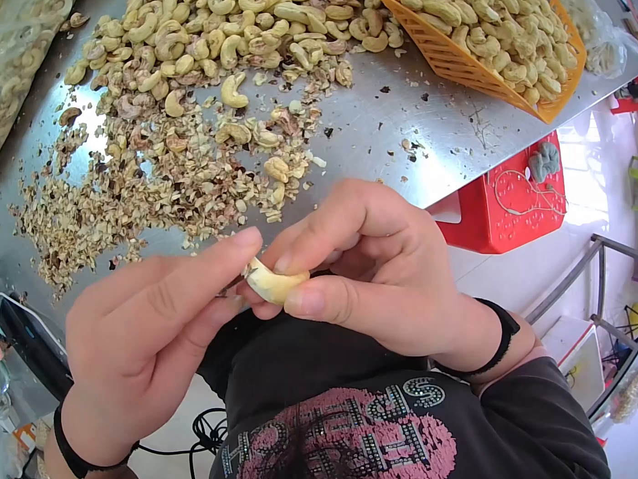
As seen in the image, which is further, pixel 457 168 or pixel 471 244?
pixel 471 244

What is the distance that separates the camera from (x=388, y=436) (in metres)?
0.159

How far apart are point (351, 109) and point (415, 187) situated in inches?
3.04

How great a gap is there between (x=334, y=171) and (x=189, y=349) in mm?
154

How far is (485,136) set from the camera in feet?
0.673

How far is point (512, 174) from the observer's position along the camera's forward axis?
0.434 metres

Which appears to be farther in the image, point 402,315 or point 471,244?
point 471,244

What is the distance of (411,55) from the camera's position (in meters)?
0.185

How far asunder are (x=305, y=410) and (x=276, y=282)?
162 mm

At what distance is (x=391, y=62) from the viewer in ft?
0.614

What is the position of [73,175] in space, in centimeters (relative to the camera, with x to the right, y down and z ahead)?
(-22.2, -6.4, 17.9)

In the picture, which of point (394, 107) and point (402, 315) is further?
point (394, 107)

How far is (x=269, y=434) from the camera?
18.2 centimetres

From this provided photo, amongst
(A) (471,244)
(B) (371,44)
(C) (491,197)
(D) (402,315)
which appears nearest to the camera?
(D) (402,315)

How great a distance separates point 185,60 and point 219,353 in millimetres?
375

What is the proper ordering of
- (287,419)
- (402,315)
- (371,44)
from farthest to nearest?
(287,419)
(371,44)
(402,315)

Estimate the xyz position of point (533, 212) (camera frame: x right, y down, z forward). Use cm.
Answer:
(45.0, -6.6, 45.9)

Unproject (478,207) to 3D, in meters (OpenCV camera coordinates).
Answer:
(0.299, -0.064, 0.464)

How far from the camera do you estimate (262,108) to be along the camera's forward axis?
18.8 centimetres

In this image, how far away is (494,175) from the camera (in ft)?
1.423

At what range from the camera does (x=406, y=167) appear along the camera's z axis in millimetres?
206

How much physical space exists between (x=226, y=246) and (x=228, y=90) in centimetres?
14.2

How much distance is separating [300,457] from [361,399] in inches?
2.74
